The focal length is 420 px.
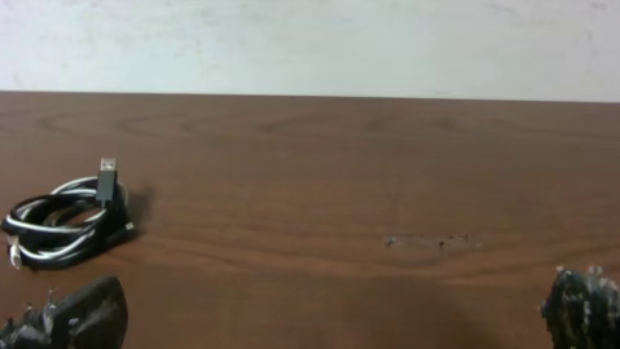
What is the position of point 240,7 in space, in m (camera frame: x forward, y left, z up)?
(0.562, 0.093, 0.225)

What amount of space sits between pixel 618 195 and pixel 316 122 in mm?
337

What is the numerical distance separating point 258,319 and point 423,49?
427 mm

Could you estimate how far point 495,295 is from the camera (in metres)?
0.300

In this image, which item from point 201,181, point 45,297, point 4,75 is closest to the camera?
point 45,297

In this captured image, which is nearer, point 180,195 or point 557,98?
point 180,195

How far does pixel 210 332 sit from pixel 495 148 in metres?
0.361

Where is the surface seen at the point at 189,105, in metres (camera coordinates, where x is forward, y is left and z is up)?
(0.603, 0.170, 0.099)

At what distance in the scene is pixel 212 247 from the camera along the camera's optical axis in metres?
0.356

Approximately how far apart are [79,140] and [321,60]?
12.95 inches

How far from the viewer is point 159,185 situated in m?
0.436

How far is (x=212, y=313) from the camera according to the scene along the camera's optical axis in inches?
11.82

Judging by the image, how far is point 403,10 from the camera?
0.540 m

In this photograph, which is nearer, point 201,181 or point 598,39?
point 201,181

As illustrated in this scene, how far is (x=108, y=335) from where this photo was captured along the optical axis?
0.094 meters

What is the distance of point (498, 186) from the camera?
40.8cm

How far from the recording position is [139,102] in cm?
61.9

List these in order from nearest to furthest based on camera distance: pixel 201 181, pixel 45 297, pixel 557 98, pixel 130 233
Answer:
1. pixel 45 297
2. pixel 130 233
3. pixel 201 181
4. pixel 557 98

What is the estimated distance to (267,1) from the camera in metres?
0.555

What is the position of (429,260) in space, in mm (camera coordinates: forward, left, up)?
(331, -95, -68)

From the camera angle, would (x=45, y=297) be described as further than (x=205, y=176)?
No

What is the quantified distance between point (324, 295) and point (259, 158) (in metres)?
0.206

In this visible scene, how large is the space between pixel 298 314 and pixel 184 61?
448mm
